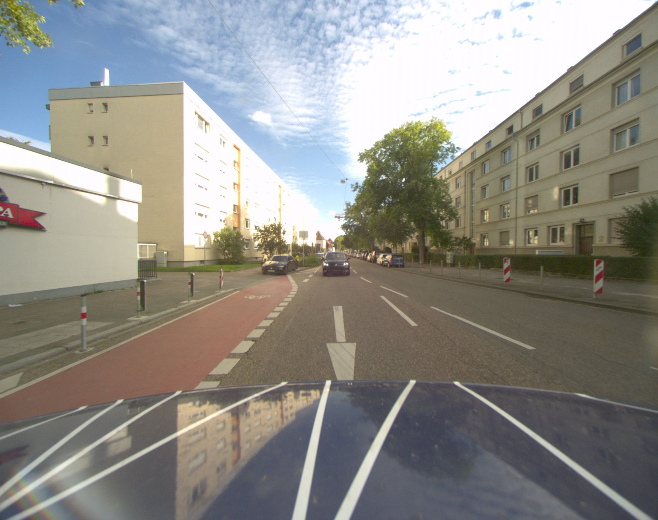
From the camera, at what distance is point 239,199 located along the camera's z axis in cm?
3156

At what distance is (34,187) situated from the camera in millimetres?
7111

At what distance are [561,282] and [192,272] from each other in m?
22.9

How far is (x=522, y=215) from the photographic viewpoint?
24.6m

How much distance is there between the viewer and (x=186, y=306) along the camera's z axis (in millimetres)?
8014

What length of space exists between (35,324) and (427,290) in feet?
39.5

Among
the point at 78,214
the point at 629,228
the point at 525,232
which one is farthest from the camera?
the point at 525,232

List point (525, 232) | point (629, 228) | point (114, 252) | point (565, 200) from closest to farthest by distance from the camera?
1. point (114, 252)
2. point (629, 228)
3. point (565, 200)
4. point (525, 232)

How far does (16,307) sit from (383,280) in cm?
1411

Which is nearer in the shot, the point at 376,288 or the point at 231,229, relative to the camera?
the point at 376,288

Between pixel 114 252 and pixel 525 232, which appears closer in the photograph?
pixel 114 252

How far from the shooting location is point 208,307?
808 centimetres

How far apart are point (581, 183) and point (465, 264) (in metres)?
9.89

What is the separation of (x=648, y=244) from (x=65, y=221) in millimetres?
22421

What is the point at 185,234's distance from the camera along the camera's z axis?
69.2ft

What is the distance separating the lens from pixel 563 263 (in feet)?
43.5

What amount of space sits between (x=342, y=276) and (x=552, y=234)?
1919 cm

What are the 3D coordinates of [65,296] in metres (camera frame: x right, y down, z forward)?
(-8.40, 1.14, 7.95)

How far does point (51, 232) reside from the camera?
7553 mm

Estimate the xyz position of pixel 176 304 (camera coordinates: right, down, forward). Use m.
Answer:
(-5.04, 1.49, 8.28)

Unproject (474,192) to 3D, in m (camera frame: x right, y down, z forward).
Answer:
(19.92, -9.21, 33.96)

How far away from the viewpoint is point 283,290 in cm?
1138

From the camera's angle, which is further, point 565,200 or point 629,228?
point 565,200
